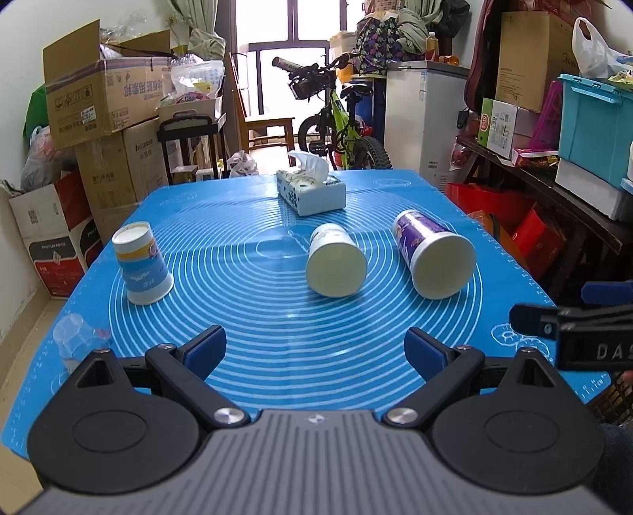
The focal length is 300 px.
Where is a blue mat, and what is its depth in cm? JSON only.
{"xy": [276, 317], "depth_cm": 30.6}
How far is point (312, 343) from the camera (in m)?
0.275
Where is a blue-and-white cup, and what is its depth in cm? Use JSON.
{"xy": [141, 264], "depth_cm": 29.6}
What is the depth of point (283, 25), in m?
2.291
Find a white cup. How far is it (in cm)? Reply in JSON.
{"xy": [334, 261], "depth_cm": 30.6}
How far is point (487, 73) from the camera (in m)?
0.937
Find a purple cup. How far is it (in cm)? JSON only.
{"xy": [433, 253], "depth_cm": 29.1}
